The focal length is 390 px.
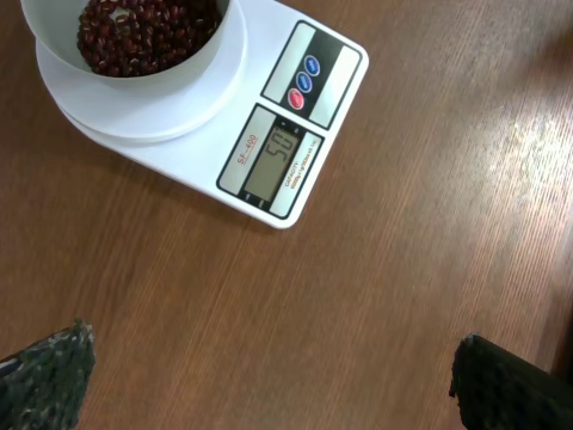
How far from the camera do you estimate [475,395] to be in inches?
3.56

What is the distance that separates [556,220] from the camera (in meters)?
0.30

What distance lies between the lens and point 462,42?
317 millimetres

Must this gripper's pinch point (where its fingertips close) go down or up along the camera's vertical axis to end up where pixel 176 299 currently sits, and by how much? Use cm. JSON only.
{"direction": "down", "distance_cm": 2.6}

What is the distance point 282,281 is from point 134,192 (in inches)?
5.02

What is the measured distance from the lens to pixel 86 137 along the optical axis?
0.950ft

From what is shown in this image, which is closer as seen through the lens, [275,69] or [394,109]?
[275,69]

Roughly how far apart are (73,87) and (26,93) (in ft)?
0.23

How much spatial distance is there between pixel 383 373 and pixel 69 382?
0.24m

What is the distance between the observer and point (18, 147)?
28.6cm

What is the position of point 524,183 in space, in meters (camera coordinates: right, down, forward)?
(0.186, -0.025, 0.303)

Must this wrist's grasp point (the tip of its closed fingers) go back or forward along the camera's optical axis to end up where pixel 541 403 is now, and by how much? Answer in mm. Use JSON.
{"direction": "back", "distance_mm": 26}

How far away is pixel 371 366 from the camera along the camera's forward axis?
27.7 centimetres

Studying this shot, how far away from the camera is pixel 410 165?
0.984 feet

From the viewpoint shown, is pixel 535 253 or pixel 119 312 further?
pixel 535 253

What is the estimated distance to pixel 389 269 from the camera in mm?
288

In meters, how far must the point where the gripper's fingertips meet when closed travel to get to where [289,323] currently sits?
0.19

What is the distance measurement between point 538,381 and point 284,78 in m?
0.25

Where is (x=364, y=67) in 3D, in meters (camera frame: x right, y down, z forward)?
(0.059, -0.112, 0.294)

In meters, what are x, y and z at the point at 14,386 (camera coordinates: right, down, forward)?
(-0.048, 0.030, 0.066)

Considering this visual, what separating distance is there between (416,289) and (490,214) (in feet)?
0.27

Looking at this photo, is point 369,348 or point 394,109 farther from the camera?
point 394,109

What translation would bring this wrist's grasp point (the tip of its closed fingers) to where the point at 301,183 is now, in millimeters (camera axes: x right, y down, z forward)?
(13, -56, 182)

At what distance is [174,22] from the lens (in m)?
0.25

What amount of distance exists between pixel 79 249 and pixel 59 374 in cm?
22.4
